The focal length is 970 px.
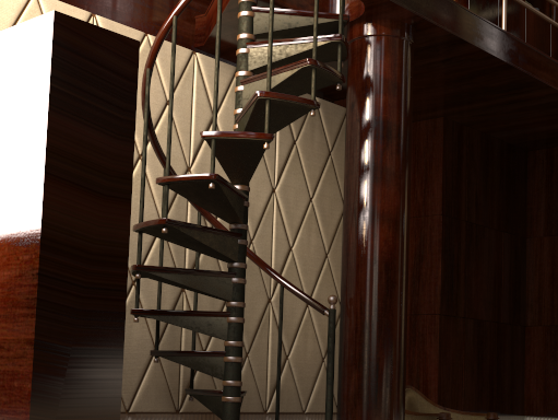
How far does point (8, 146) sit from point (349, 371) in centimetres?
201

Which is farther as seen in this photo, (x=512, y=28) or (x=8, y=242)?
(x=512, y=28)

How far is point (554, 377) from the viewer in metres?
6.34

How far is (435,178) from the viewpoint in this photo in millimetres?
5975

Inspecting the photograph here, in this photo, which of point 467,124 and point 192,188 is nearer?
point 192,188

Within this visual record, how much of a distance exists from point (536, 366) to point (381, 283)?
8.55ft

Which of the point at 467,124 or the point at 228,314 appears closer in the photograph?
the point at 228,314

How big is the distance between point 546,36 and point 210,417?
3665 millimetres

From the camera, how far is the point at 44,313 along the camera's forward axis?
2645mm

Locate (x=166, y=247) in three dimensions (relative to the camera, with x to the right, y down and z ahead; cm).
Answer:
(-53, 18, 459)

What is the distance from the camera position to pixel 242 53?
428 cm

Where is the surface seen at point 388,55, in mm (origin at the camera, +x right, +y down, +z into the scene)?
(499, -701, 4480)

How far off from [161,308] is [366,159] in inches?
46.4

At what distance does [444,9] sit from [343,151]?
126cm

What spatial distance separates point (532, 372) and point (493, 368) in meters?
0.43

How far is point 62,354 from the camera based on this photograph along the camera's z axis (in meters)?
2.67

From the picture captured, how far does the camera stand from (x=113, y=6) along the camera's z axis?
182 inches

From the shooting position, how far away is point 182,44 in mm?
4929

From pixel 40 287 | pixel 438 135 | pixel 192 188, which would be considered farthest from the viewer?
pixel 438 135

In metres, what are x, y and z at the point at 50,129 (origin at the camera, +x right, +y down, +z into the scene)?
(-0.63, -0.22, 2.73)

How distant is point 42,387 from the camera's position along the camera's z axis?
2.61 m

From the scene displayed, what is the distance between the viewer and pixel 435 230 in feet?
19.4

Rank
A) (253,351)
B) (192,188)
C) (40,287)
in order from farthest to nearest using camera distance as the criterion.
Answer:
(253,351)
(192,188)
(40,287)
